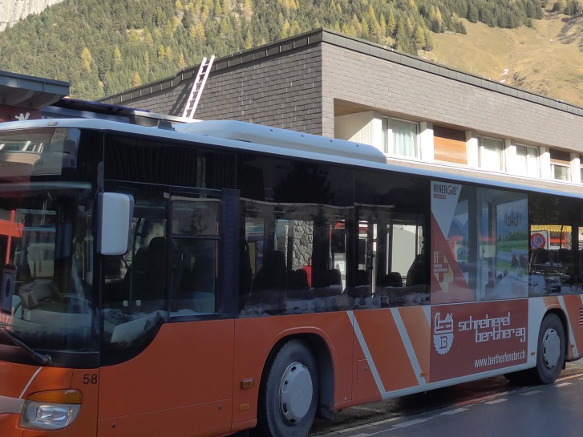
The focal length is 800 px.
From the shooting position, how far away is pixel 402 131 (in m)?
22.5

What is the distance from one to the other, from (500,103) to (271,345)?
66.7 feet

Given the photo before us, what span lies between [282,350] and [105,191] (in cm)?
246

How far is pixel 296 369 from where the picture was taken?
7511mm

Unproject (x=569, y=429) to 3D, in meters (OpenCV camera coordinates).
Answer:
(2.89, 2.19, 8.29)

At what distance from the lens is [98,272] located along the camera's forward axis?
18.6 ft

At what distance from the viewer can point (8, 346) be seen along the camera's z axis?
5715mm

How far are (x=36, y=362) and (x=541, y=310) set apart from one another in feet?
25.9

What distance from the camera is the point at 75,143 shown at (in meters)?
5.73

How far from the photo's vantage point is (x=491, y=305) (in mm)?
10313

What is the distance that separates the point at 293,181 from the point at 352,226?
984 mm

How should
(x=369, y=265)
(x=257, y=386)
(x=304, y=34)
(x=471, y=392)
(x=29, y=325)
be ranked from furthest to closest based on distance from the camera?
1. (x=304, y=34)
2. (x=471, y=392)
3. (x=369, y=265)
4. (x=257, y=386)
5. (x=29, y=325)

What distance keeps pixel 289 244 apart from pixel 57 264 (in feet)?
7.89

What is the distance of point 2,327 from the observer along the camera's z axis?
5815 mm

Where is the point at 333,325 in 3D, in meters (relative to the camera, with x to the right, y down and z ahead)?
(0.41, 1.05, 7.82)

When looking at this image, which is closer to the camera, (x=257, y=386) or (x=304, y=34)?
(x=257, y=386)

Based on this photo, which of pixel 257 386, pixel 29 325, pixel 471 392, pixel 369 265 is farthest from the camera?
pixel 471 392

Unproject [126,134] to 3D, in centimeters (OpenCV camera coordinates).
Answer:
(-123, -63, 596)

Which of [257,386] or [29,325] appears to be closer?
[29,325]

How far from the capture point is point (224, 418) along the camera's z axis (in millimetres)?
6665

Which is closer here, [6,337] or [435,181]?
[6,337]

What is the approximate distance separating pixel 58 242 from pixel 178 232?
1013mm

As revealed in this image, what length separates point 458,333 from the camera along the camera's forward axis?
9.68 meters
